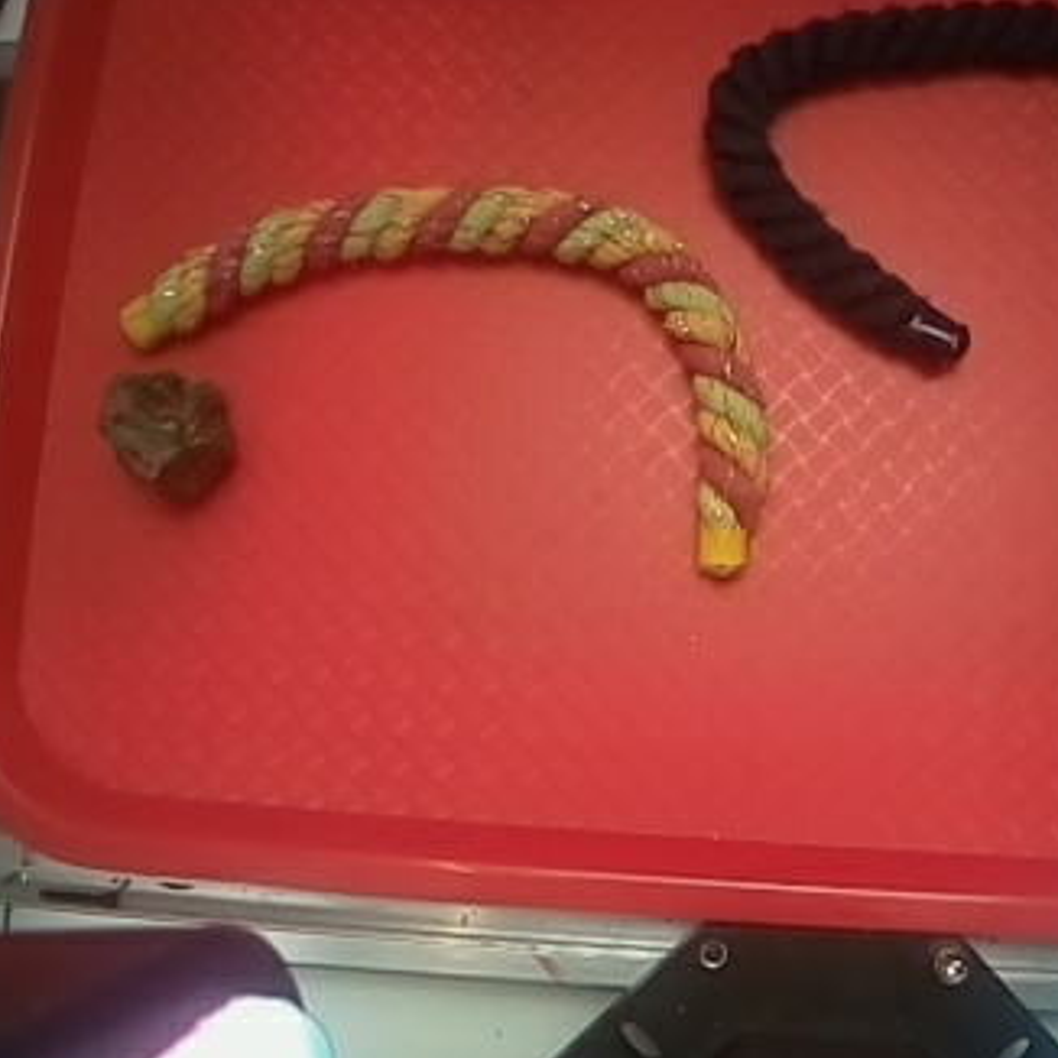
If you cut the photo in half but wanted to keep the rock, which half would you throw away, right or left?
[A] left
[B] right
B
Would a gripper entering from the left border of the photo reach the rock sooner than one entering from the right border?
[A] no
[B] yes
B
